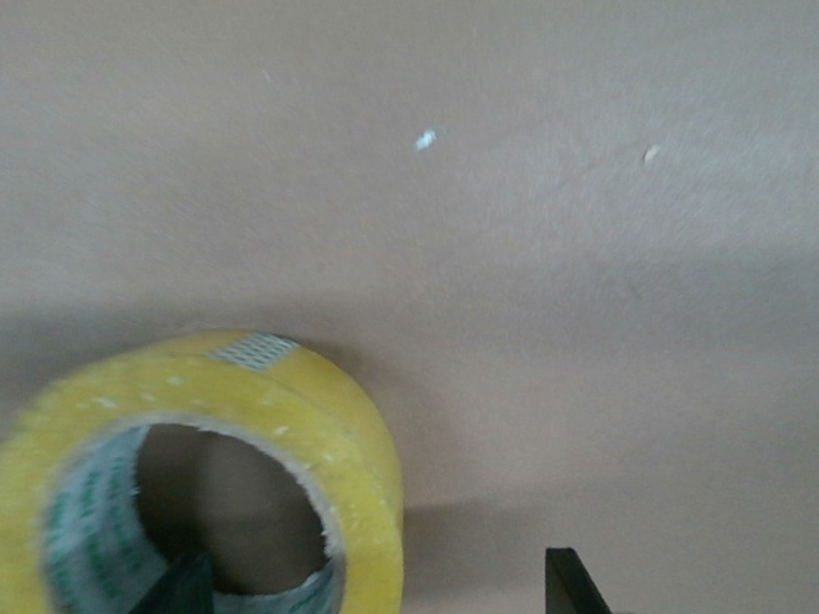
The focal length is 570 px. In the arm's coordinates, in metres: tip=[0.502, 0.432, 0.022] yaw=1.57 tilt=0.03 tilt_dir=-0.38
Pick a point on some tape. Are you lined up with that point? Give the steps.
Tape: pixel (63, 550)
Where the gripper would land: (379, 560)
Offset right in the image ~ -0.083 m
Offset up in the image ~ 0.011 m
Image right, in the arm's axes = (cos(yaw), sin(yaw)) = (cos(1.57), sin(1.57)) = (0.001, 1.000)
Image up, in the arm's axes = (-sin(yaw), cos(yaw)) = (-1.000, 0.001)
Move = offset right * image right + offset up * image up = -0.083 * (0.001, 1.000) + 0.011 * (-1.000, 0.001) = (-0.011, -0.083) m
Goal = tip + move = (0.502, 0.432) + (-0.011, -0.083) = (0.491, 0.349) m
Length of the move = sqrt((-0.011)**2 + (-0.083)**2) = 0.084 m
Lined up (within 0.02 m)? 0.084 >= 0.02, so no
